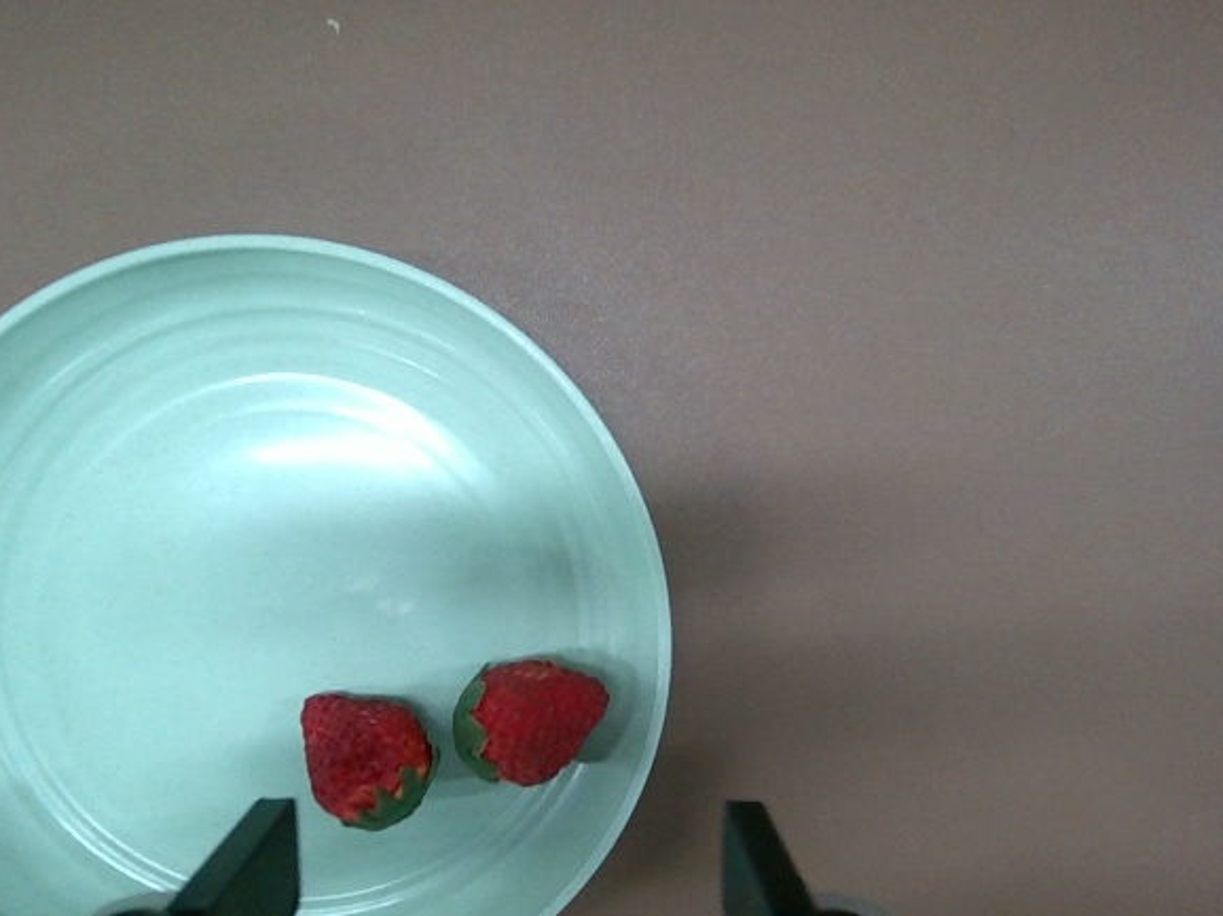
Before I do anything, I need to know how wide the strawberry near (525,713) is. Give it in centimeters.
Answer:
Best guess: 3.2 cm.
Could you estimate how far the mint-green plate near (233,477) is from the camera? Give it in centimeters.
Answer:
That's 21.1 cm.
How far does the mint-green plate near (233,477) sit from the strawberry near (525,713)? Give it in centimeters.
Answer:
My estimate is 9.6 cm.
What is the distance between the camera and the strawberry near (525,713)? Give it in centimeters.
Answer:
Roughly 20.0 cm from the viewpoint.
